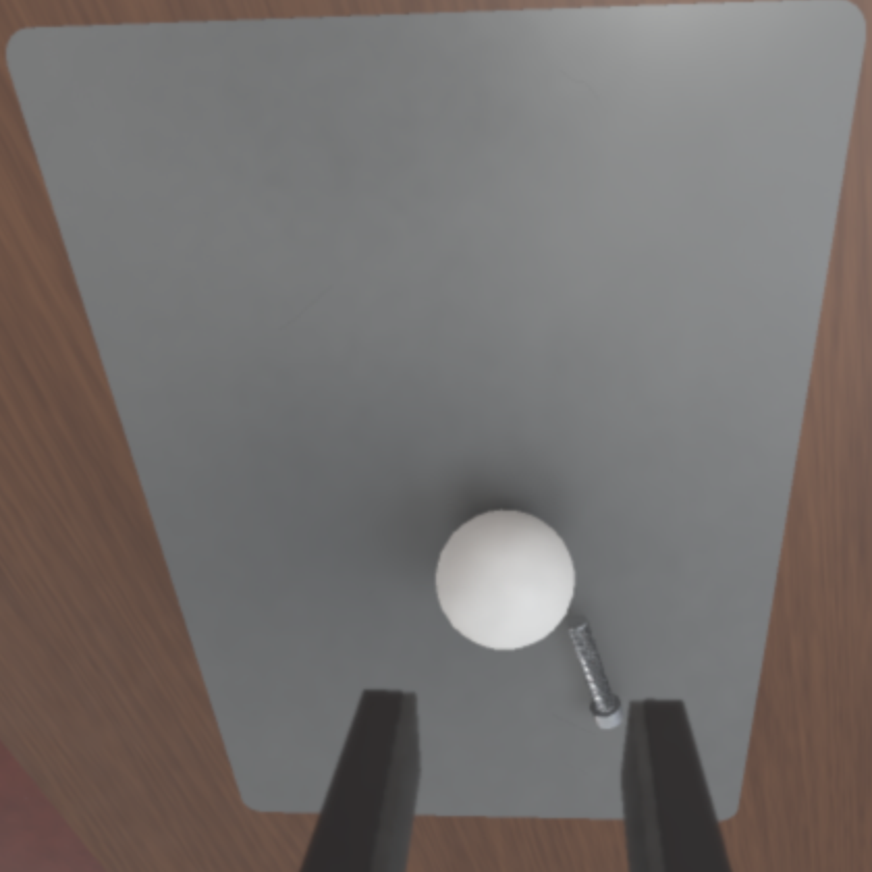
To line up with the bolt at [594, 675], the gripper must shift right.
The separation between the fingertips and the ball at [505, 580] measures 0.232 m.
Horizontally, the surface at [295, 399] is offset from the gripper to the left.
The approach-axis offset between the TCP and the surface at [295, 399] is 0.243 m.
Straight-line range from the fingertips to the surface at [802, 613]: 0.329 m.
